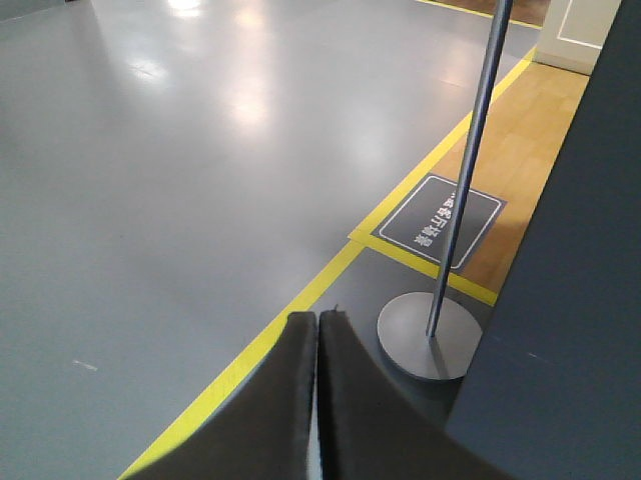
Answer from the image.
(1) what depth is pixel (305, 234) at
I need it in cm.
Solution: Approx. 157.7 cm.
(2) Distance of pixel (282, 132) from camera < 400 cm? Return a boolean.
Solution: True
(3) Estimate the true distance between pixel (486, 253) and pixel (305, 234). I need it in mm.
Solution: Approx. 558 mm.
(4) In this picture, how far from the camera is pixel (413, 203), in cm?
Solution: Approx. 170.7 cm.
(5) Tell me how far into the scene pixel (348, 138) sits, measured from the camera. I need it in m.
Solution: Approx. 2.047 m.
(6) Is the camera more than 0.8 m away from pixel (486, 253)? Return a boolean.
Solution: True
